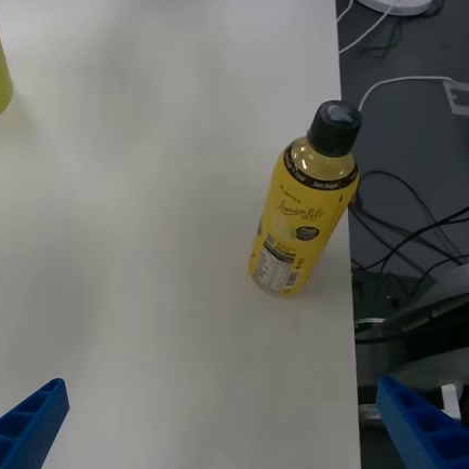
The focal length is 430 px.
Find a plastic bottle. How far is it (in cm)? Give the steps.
Position in the image: (300, 204)
Edge pixels: (271, 179), (343, 215)
Span in pixels = √((343 − 271)² + (215 − 179)²) = 80 px
Physical span ≈ 6.1 cm
Depth = focal length × physical span / span in pixels = 430 × 6.1 / 80 = 32.8 cm
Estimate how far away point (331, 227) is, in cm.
33.4
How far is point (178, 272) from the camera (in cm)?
43.9
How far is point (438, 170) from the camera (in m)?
1.587
